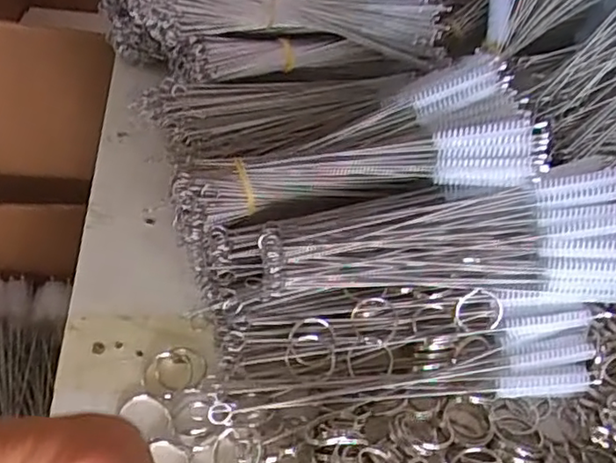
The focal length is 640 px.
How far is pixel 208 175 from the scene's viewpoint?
36.5cm

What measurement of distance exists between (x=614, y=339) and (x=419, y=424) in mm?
122

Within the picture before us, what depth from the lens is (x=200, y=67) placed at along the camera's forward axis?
0.435m

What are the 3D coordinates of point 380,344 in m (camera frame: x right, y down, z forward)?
(0.038, 0.058, 0.331)

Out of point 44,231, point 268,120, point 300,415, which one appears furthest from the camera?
point 44,231

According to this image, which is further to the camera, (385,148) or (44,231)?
(44,231)

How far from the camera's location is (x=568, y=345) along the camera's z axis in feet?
1.109

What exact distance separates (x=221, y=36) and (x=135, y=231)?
0.501 ft

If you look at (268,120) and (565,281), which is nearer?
(565,281)

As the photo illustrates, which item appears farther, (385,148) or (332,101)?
(332,101)

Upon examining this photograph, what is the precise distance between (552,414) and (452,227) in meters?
0.109

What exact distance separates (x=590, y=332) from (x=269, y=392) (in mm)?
174

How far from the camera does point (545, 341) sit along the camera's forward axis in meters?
0.338

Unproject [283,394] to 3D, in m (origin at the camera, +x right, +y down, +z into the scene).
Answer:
(-0.012, 0.078, 0.307)

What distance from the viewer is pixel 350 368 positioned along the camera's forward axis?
12.71 inches

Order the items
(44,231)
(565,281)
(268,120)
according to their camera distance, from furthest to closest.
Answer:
(44,231) → (268,120) → (565,281)

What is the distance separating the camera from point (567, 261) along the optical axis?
336mm

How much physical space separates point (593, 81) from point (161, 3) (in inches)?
12.16

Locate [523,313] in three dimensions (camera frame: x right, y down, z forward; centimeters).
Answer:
(11.4, 4.4, 34.0)

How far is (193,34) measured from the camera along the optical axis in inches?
16.93

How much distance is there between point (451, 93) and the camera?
36.5cm

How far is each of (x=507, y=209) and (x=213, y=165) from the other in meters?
0.167

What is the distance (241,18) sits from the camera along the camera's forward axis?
0.447 meters
